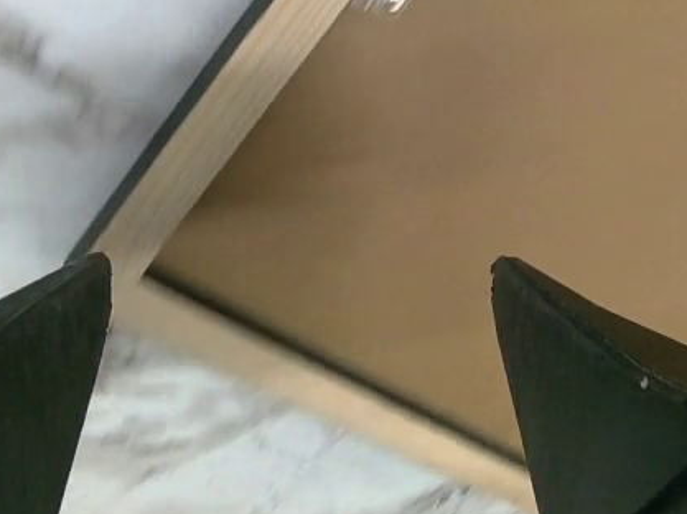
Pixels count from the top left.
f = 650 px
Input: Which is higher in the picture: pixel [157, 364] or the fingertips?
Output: The fingertips
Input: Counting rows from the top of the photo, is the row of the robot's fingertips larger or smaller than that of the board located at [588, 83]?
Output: Larger
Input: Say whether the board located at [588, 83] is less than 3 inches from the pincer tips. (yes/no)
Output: No
